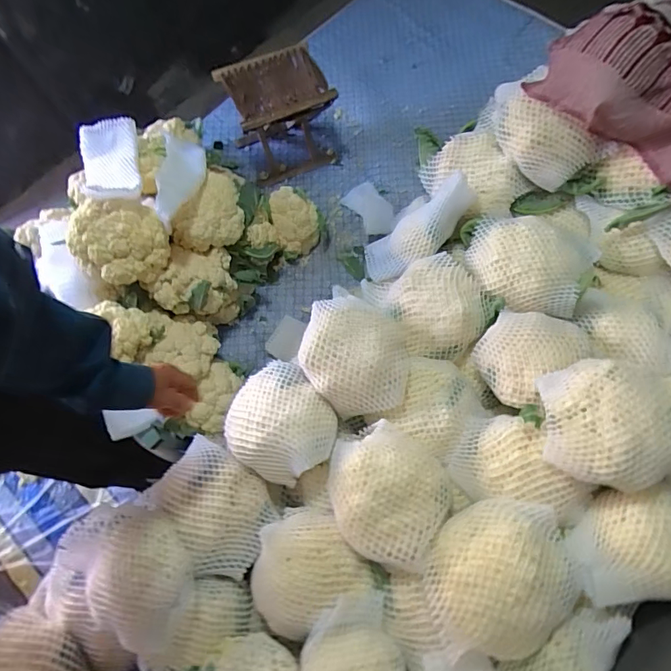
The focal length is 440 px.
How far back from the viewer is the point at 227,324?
1.187 m

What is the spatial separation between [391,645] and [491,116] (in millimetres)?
1052

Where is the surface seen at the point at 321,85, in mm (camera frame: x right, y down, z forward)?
(-36, -641, 1116)

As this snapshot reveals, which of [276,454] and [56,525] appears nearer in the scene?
[276,454]

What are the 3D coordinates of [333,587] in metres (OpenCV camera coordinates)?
(-0.003, 0.408, 0.729)

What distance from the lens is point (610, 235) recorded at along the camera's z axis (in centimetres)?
86.3

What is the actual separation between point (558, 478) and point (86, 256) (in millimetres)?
964

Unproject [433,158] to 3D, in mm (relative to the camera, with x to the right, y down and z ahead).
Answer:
(223, -401, 986)

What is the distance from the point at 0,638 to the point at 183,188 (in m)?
0.885

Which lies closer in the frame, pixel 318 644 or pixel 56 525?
pixel 318 644

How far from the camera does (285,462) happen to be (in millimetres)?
790

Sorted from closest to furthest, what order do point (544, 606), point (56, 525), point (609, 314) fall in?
point (544, 606)
point (609, 314)
point (56, 525)

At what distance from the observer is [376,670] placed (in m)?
0.672

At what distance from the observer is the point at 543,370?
0.756 m

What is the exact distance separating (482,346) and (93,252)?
788mm

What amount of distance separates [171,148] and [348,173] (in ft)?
1.729

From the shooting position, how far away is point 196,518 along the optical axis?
0.767 m

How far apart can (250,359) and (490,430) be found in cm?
63.1

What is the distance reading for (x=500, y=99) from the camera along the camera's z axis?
2.968ft

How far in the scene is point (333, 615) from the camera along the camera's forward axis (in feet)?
2.366

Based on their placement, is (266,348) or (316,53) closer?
(266,348)

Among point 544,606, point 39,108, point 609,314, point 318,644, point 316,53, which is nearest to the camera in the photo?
point 544,606

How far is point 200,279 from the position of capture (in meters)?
1.004
